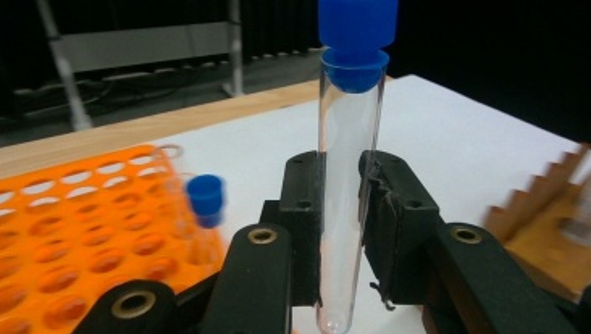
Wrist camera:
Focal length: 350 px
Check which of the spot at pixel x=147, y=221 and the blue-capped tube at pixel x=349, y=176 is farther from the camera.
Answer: The spot at pixel x=147, y=221.
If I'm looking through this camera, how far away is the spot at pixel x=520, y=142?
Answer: 44.1 centimeters.
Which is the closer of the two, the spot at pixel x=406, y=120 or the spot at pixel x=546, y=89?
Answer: The spot at pixel x=406, y=120.
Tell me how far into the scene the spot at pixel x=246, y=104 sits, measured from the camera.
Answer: 51.4 centimeters.
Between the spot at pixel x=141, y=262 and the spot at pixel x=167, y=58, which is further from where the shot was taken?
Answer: The spot at pixel x=167, y=58.
